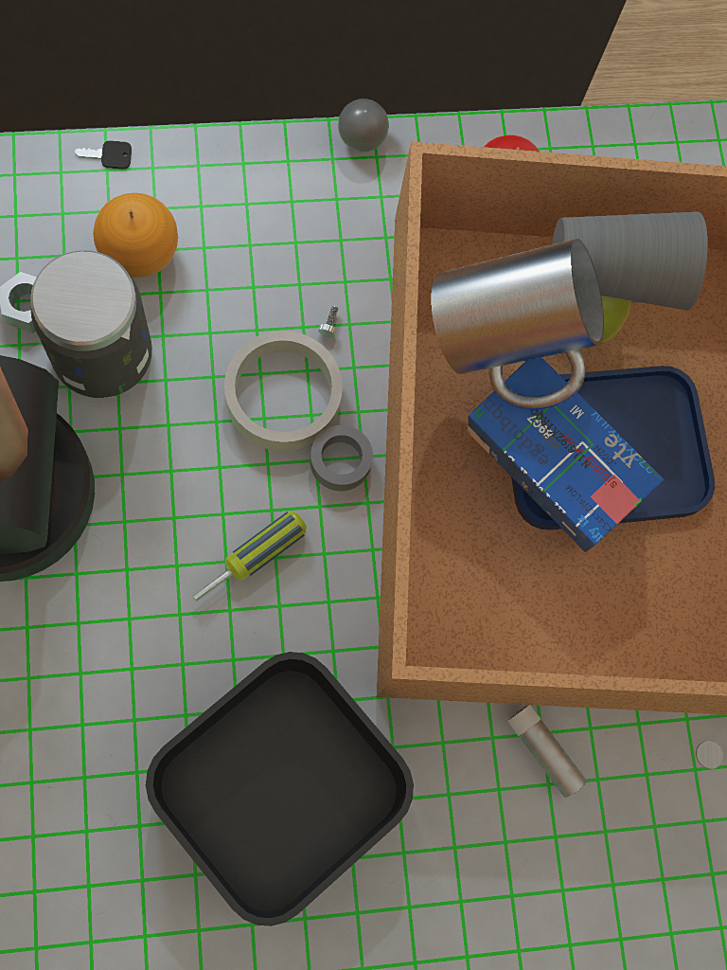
Measured from the camera, the key at (110,154) is 103.3 centimetres away.
The estimated distance from the key at (110,154) to the ball at (363,125) is 21.3 centimetres.
A straight line from point (324,707) to point (437,256) would be 38.3 centimetres long.
The picture puts the ball at (363,125) at a depth of 101.7 centimetres.
Looking through the camera, point (324,707) is about 92.4 centimetres away.
Point (437,256) appears at a camera distance of 103.1 centimetres.
The distance between the lens and point (571,441) is 89.9 centimetres.
